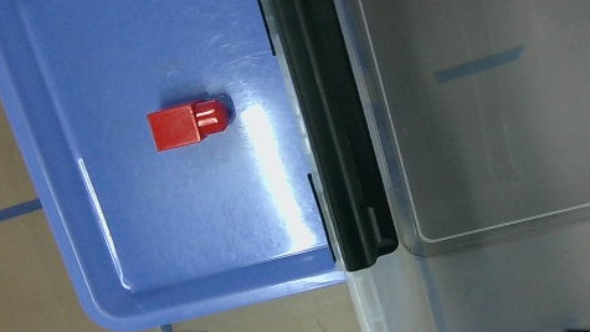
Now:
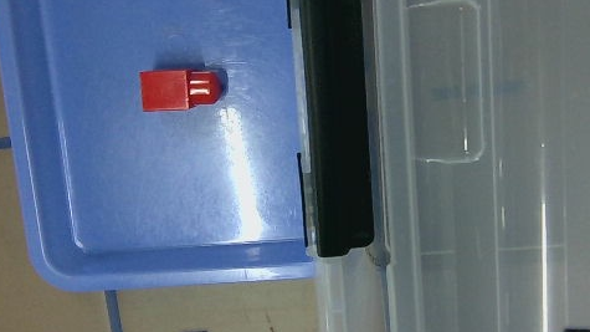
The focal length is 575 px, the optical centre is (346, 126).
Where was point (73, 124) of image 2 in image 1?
[97, 175]
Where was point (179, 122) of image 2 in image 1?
[195, 153]
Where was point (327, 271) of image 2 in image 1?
[358, 283]
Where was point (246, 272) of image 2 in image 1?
[289, 286]
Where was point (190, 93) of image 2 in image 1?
[199, 125]
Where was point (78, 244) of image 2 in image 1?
[126, 286]
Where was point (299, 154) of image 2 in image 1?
[310, 175]
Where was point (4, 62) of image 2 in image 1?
[18, 130]
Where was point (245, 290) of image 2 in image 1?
[292, 302]
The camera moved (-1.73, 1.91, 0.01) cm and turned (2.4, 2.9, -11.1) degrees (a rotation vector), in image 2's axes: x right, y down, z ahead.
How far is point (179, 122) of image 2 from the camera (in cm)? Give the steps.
Same point in image 1: (195, 153)
Lens distortion: small
Without the rotation = (195, 153) rotated by (-2.4, -2.9, 11.1) degrees = (159, 145)
Parallax in y = 145 - 122 = 23 px
Pixels from centre = 145 - 126 = 19 px
Depth = (focal length · move down - pixels from centre · move ahead) / parallax = (575 · 1.91 - 19 · 0.01) / 23 = (1098.25 - 0.19) / 23 = 1098.06 / 23 = 47.7 cm
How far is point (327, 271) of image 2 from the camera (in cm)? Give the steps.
Same point in image 1: (358, 283)
Lens distortion: small
Without the rotation = (358, 283) rotated by (-2.4, -2.9, 11.1) degrees = (296, 306)
Parallax in y = 306 - 271 = 35 px
Pixels from centre = 306 - 126 = 180 px
Depth = (focal length · move down - pixels from centre · move ahead) / parallax = (575 · 1.91 - 180 · 0.01) / 35 = (1098.25 - 1.8) / 35 = 1096.45 / 35 = 31.3 cm
